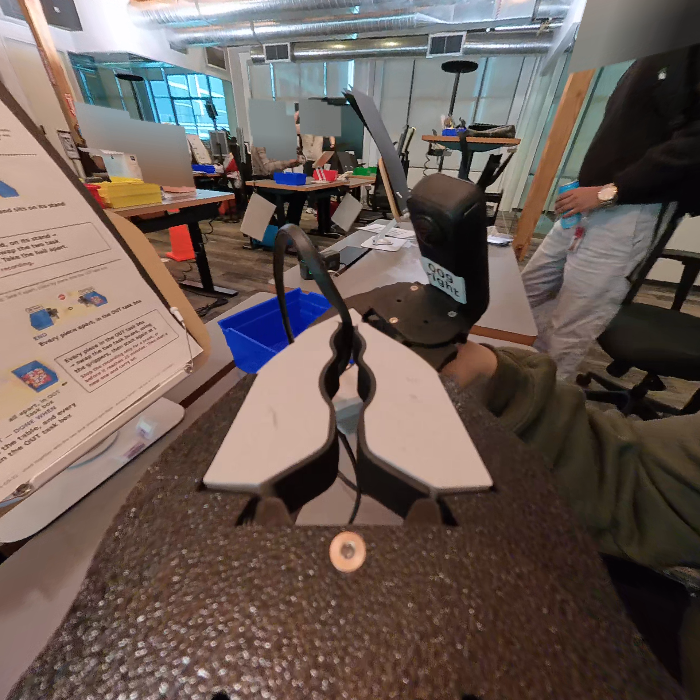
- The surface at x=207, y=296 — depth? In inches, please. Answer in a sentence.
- The surface at x=207, y=296 is at a depth of 99.7 inches.
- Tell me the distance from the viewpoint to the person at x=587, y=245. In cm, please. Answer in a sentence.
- The distance from the camera to the person at x=587, y=245 is 104.4 centimeters.
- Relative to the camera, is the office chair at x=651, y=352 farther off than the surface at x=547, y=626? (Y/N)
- Y
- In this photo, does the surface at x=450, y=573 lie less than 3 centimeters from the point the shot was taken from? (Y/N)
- N
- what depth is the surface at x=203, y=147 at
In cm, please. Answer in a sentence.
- In this image, the depth of the surface at x=203, y=147 is roughly 466.4 centimeters.
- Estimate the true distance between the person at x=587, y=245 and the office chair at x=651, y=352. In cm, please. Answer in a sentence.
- Between the person at x=587, y=245 and the office chair at x=651, y=352, the distance is 45.0 centimeters.
